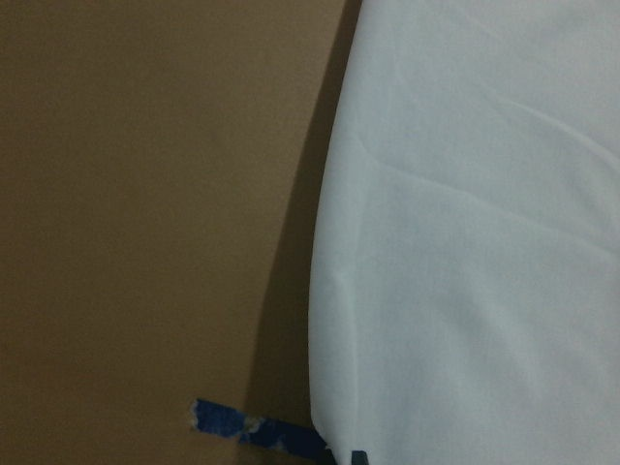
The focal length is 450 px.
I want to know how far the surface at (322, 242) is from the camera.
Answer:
17.5 centimeters.
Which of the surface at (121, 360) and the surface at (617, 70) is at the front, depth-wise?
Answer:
The surface at (121, 360).
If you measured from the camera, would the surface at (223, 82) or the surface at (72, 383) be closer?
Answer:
The surface at (72, 383).
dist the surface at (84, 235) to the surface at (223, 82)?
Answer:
7.4 centimeters.
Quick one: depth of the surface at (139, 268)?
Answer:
15.3 centimeters.
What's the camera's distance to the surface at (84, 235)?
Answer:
14.7 centimeters.
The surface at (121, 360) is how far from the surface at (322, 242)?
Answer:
8.2 centimeters.
